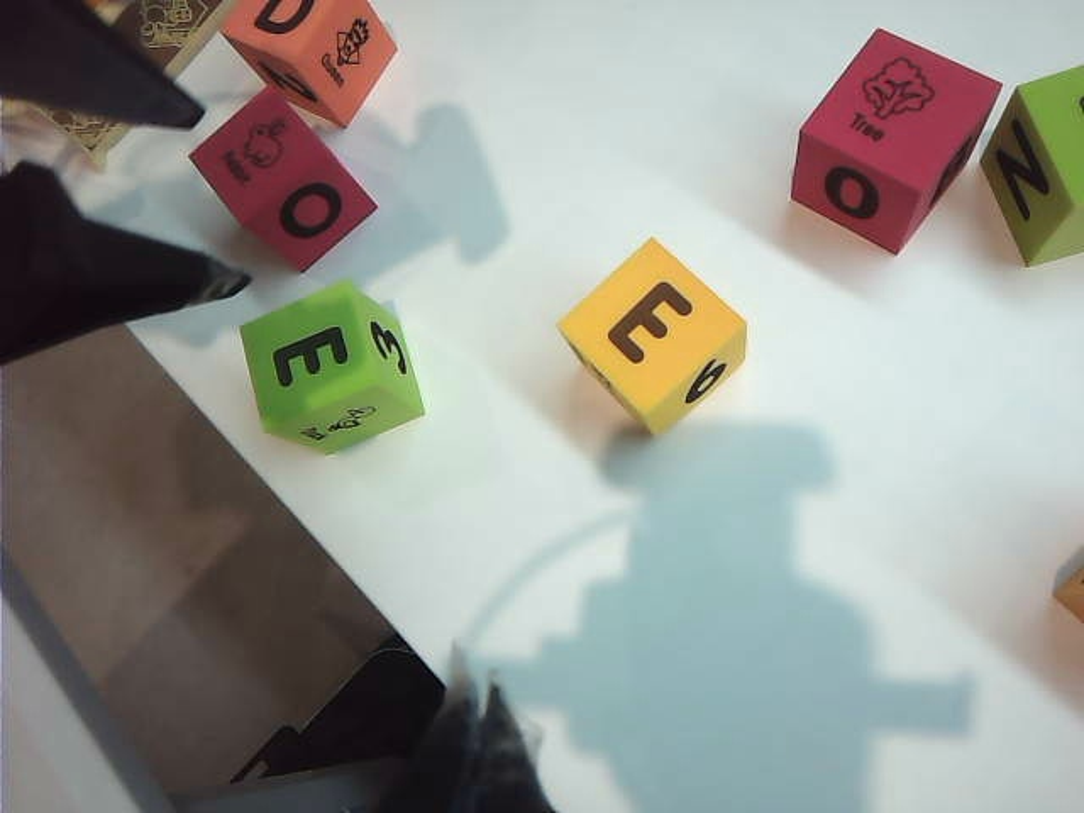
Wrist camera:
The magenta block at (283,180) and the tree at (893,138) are 247 mm apart.
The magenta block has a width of 50 mm.
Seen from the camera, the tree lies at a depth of 277 mm.
